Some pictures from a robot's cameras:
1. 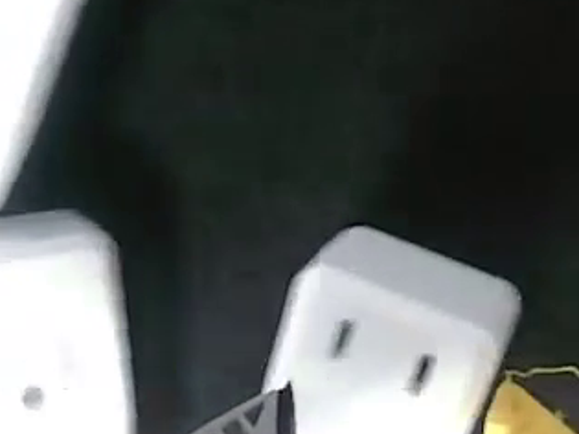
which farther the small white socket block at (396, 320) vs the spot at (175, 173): The spot at (175, 173)
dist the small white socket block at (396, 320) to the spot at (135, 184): 6.0 centimeters
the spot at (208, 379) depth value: 16.0 centimeters
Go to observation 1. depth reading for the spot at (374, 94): 13.3 centimeters
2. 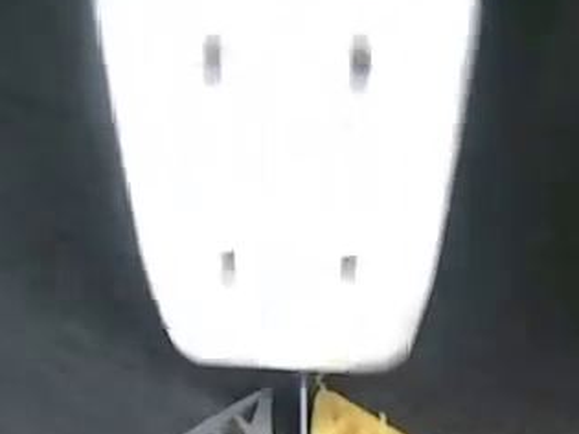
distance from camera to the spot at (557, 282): 11.1 centimeters
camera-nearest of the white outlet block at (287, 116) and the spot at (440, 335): The white outlet block at (287, 116)
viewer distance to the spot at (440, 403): 12.0 centimeters
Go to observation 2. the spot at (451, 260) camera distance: 10.8 centimeters
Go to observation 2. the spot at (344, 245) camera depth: 8.4 centimeters
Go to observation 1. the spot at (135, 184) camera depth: 15.4 centimeters
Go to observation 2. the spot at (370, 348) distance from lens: 9.3 centimeters
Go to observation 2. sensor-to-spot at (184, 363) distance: 11.2 centimeters
